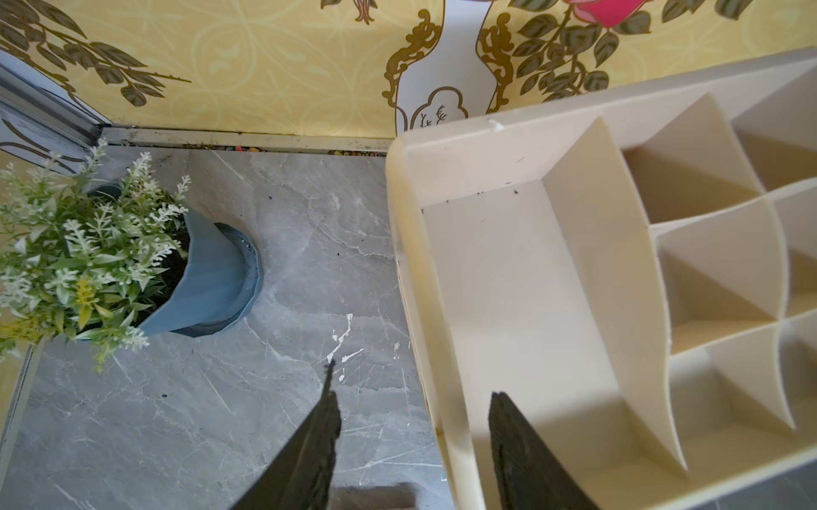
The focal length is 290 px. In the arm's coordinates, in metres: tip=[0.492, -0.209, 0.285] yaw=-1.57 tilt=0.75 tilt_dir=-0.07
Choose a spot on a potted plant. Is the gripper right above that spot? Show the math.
Potted plant: at (120, 268)
Where the gripper would land: (397, 353)
Offset right in the picture ≈ -0.194 m
Offset up in the picture ≈ 0.063 m
Picture right, in the arm's axes = (cos(yaw), sin(yaw)) = (cos(-1.57), sin(-1.57)) = (0.001, -1.000)
Picture up, in the arm's axes = (-sin(yaw), cos(yaw)) = (1.000, 0.001)
Move = offset right × picture right + offset up × picture up = -0.194 × (0.001, -1.000) + 0.063 × (1.000, 0.001) = (0.063, 0.194) m
Goal = tip + move = (0.492, -0.209) + (0.063, 0.194) = (0.555, -0.015) m
Length of the move = √(0.063² + 0.194²) = 0.204 m
Lined up (within 0.02 m)? 0.204 ≥ 0.02, so no
